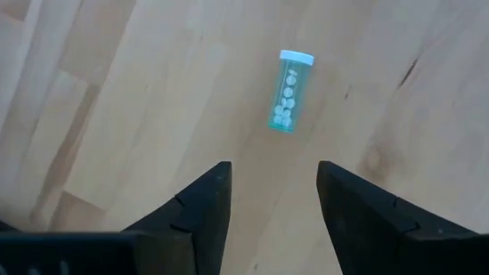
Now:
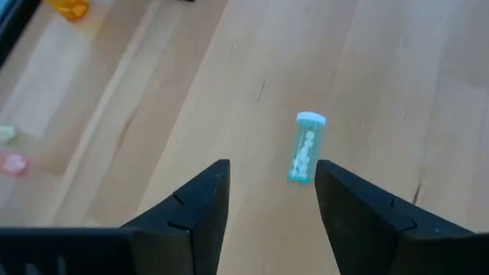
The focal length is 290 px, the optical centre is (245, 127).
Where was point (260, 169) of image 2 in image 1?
[243, 23]
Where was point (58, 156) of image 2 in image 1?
out of view
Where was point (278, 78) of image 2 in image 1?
out of view
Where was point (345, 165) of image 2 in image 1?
[337, 28]
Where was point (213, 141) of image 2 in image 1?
out of view
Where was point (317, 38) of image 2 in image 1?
out of view
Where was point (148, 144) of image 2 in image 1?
out of view
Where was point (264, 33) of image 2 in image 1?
out of view
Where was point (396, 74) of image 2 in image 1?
out of view
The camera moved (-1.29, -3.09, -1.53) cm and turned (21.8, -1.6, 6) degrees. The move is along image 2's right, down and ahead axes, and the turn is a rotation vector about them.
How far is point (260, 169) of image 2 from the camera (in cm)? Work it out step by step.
In image 1: (243, 23)
Lens distortion: small
With the camera's turn undone = (243, 23) rotated by (-21.8, 1.6, -6) degrees = (246, 138)
Shift in y = 138 − 169 = -31 px
Pixels from centre = 138 − 127 = 11 px
Depth = (focal length × move down − pixels from centre × move ahead) ÷ shift = (290 × (-3.09) − 11 × (-1.53)) ÷ (-31) = (-896.1 − (-16.83)) ÷ (-31) = -879.27 ÷ (-31) = 28.4 cm
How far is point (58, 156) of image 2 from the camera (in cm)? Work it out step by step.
In image 1: out of view, so can't triangulate
Depth ≈ 30.9 cm
